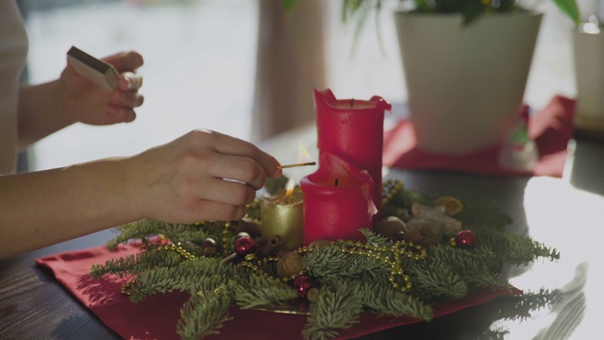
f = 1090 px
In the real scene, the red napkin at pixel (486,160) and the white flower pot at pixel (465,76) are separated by 0.13 m, point to point.
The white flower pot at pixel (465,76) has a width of 0.22 m.
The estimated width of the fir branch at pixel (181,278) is 0.04 m.
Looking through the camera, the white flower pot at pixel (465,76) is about 1.59 m away.
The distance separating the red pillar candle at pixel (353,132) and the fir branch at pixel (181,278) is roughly 0.25 m.
